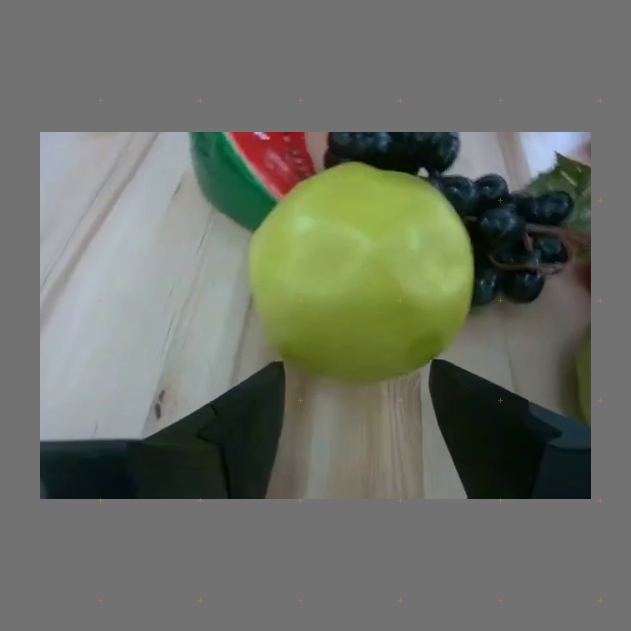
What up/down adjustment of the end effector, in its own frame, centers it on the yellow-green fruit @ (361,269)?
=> I'd say 1.5 inches up.
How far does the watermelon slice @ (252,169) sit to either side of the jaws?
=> Roughly 1.7 inches to the left for the watermelon slice @ (252,169).
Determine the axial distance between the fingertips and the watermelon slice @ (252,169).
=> About 2.4 inches, forward only.
